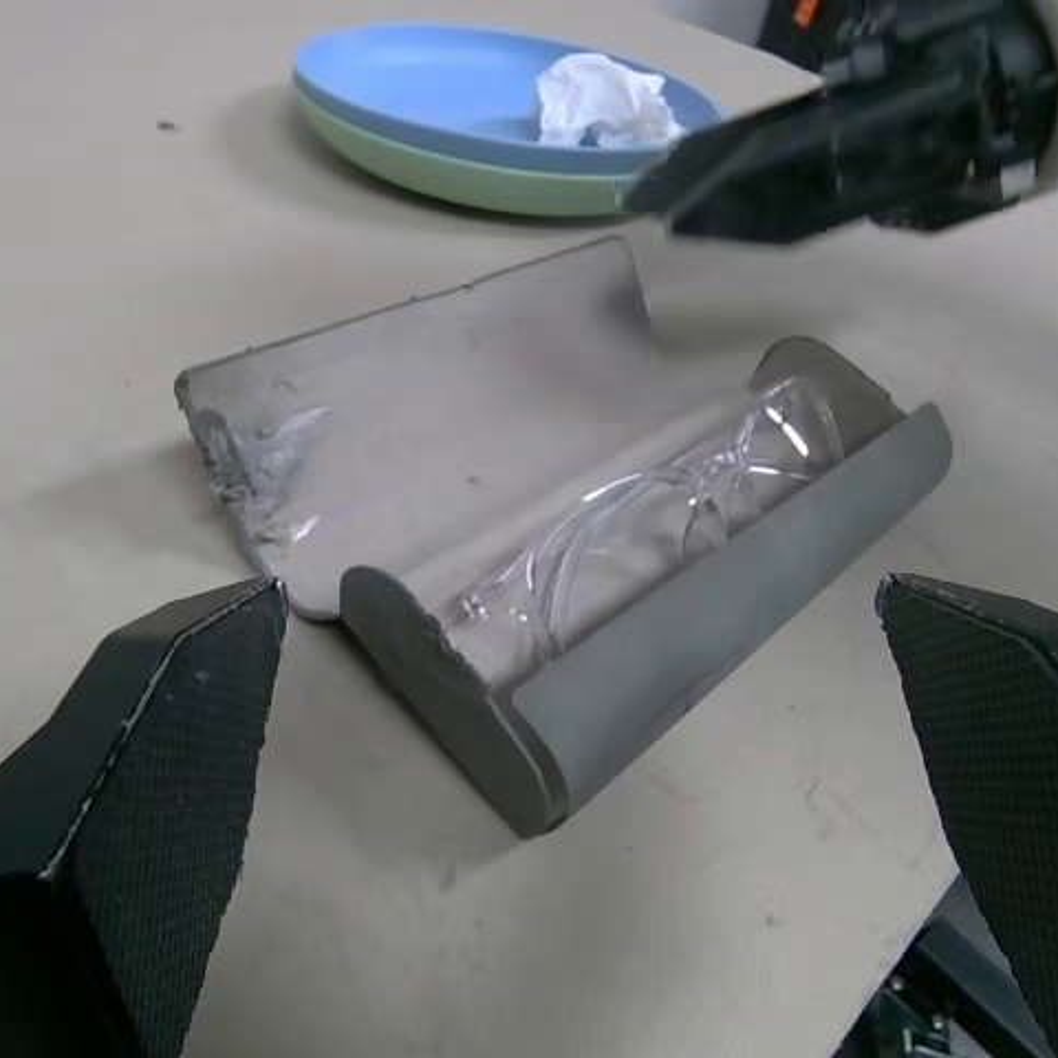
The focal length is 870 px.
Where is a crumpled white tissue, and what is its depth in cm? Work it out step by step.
Pixel: (602, 100)
Edges: (536, 99), (668, 103)
Size in the image = √((668 − 536)² + (103 − 99)²) = 132 px
True size ≈ 5.8 cm
Distance from the camera = focal length × true size ÷ size in the image = 870 × 5.8 ÷ 132 = 38.2 cm
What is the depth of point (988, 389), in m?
0.306
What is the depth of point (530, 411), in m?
0.240
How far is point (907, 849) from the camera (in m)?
0.161
